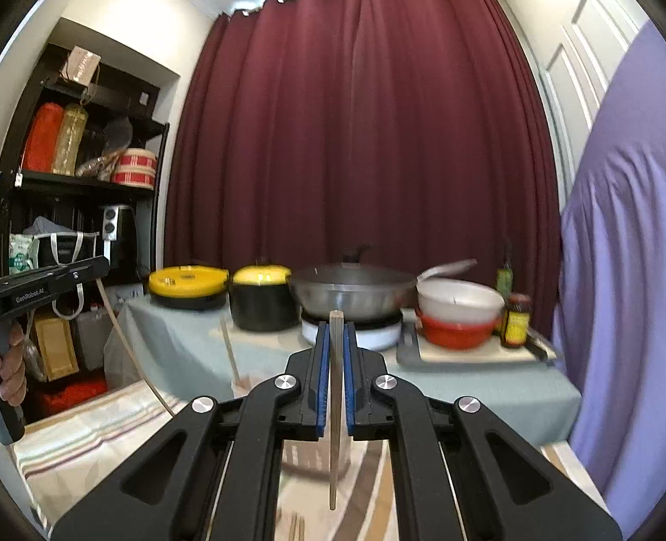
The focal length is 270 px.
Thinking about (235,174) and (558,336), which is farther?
(235,174)

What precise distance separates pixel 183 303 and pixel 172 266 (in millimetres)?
578

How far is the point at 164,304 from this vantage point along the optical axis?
0.73 meters

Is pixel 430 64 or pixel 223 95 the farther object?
pixel 223 95

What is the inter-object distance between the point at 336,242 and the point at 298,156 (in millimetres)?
389

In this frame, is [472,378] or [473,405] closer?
[473,405]

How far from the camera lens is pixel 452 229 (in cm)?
89.7

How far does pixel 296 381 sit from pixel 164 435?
4.6 centimetres

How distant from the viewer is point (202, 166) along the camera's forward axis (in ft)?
3.73

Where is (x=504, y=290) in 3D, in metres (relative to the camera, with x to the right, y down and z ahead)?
(0.438, 0.055, 0.579)

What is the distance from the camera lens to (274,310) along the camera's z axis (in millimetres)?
706

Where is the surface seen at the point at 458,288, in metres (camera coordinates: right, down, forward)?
(0.340, 0.050, 0.663)

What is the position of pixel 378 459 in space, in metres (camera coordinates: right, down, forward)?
(0.079, 0.331, 0.374)

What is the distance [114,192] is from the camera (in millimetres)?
819

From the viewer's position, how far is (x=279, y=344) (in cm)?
64.7

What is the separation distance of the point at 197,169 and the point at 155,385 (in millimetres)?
1007

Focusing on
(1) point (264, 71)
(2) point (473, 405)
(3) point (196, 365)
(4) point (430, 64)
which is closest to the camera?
(2) point (473, 405)

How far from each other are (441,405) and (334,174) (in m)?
1.05

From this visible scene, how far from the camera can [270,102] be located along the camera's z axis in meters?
1.05

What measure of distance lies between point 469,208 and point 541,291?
0.40 metres

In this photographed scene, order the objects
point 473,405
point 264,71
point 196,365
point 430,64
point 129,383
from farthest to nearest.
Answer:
point 264,71
point 430,64
point 129,383
point 196,365
point 473,405

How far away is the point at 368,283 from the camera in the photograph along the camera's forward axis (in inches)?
21.33

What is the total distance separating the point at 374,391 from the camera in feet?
0.25
